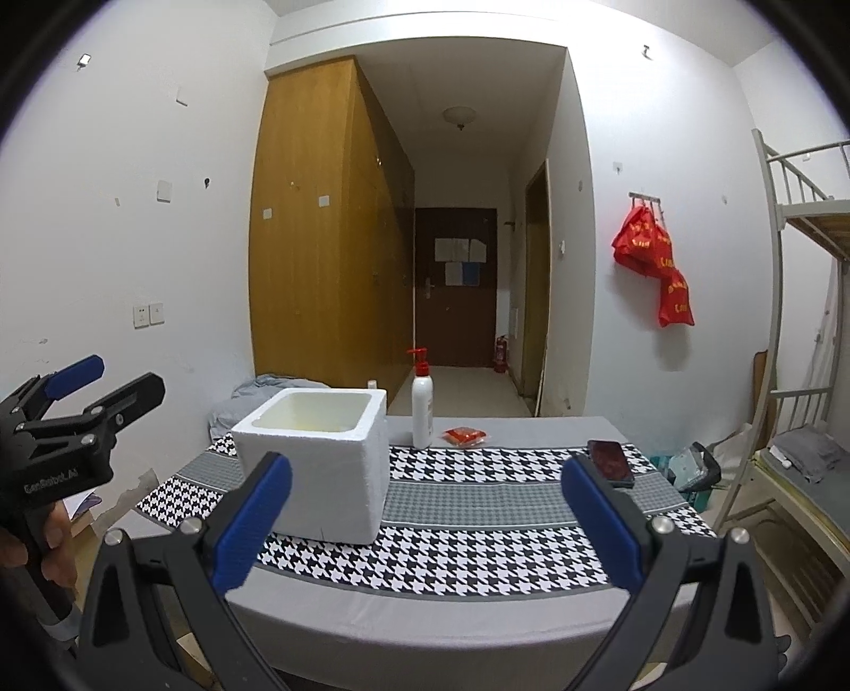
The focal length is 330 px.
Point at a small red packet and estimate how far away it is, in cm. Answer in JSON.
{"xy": [465, 437], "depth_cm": 64.1}
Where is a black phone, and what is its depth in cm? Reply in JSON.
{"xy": [609, 459], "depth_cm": 53.3}
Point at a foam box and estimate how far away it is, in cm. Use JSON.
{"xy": [332, 435], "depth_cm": 34.0}
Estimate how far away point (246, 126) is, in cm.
129.9
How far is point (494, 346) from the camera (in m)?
4.109
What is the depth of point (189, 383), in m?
1.214
